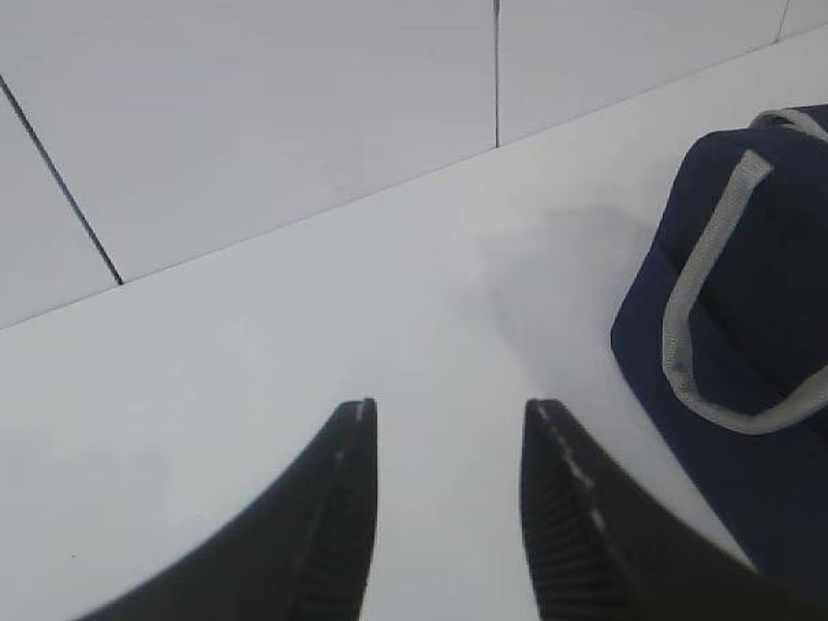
[INFO] fingers to the bag at 765,336 forward along the tool axis: 8.5 inches
[INFO] the bag at 765,336 horizontal side vs hand: right
